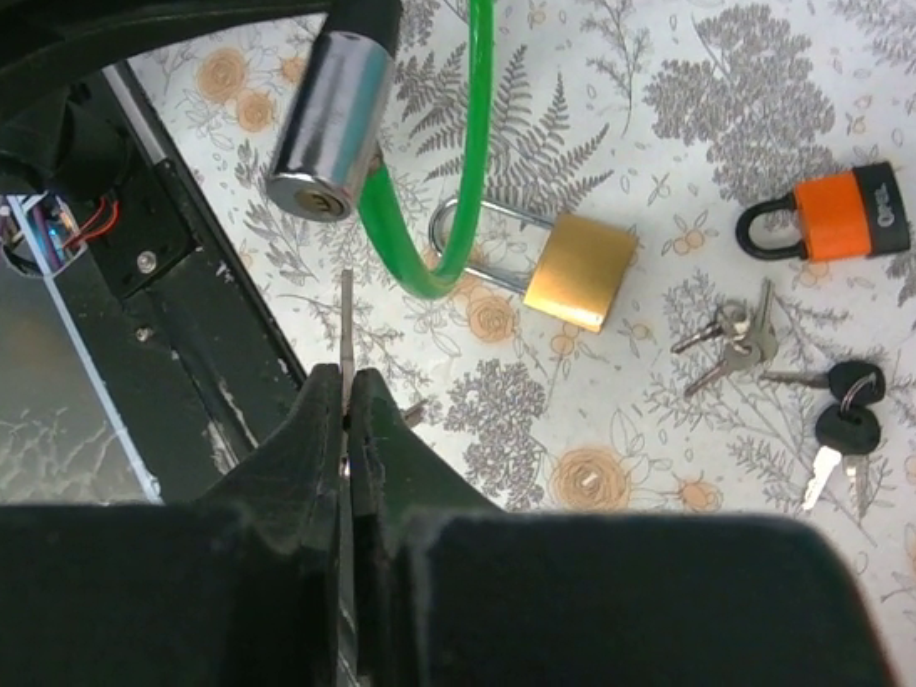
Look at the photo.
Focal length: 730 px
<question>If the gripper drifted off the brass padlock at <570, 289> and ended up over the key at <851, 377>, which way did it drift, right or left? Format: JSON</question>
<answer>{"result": "right"}</answer>
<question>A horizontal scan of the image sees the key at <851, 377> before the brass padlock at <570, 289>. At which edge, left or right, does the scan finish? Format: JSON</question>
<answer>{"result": "left"}</answer>
